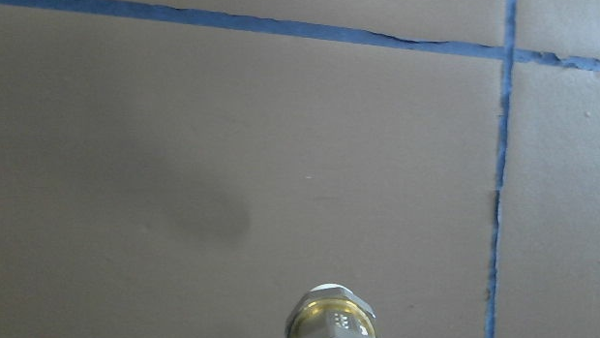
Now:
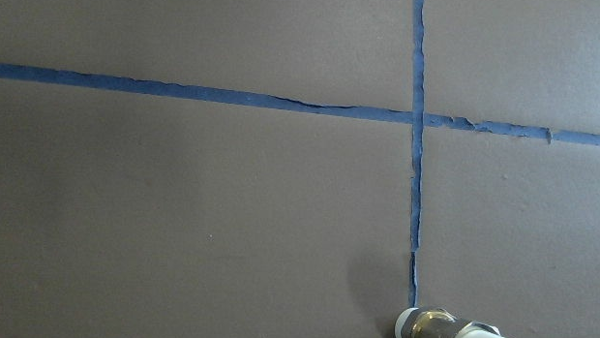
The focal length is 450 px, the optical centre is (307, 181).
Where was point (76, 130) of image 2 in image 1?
[70, 65]
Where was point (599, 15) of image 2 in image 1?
out of view
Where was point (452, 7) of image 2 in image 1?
out of view
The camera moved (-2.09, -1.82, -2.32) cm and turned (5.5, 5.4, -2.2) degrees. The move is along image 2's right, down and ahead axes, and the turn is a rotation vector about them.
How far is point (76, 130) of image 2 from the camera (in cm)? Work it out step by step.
In image 1: (70, 65)
Lens distortion: small
Corrected for the turn = (70, 65) rotated by (-5.5, -5.4, 2.2) degrees = (23, 95)
Shift in x = 23 - 76 = -53 px
Pixels from centre = 23 - 307 = -284 px
Depth = (focal length * move right - pixels from centre * move ahead) / shift = (450 * (-2.09) - (-284) * (-2.32)) / (-53) = (-940.5 - 658.88) / (-53) = -1599.38 / (-53) = 30.2 cm
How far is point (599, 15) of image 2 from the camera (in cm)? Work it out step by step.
In image 1: out of view, so can't triangulate
Depth ≈ 41.8 cm
